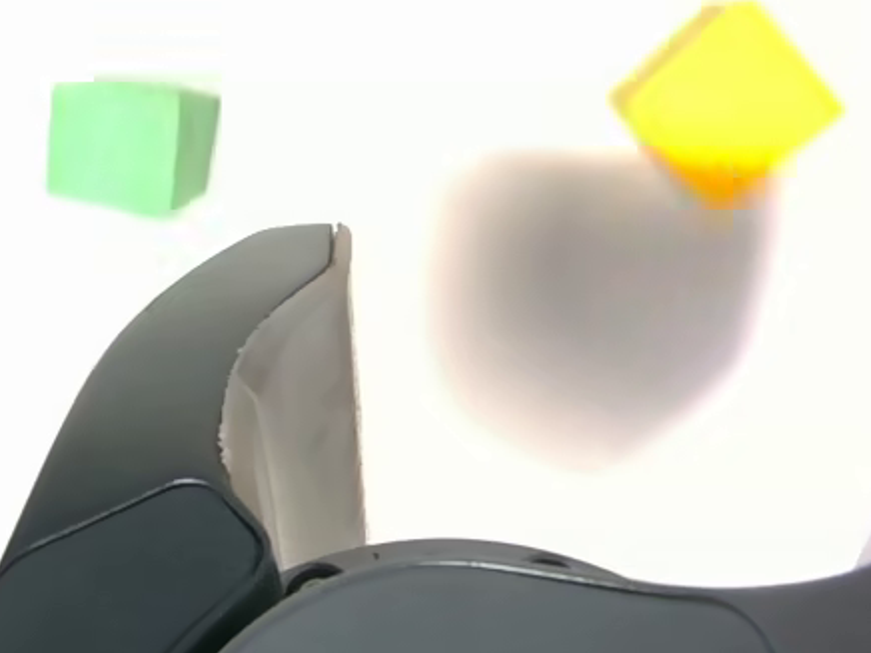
If a vertical line swept across the image from right to left, which would it hit last: the yellow cube at 730,92 or the green cube at 128,142?
Answer:
the green cube
If every pixel's x is replaced by the image width minus x, which side of the green cube at 128,142 does the yellow cube at 730,92 land on, right or left?
Answer:
left
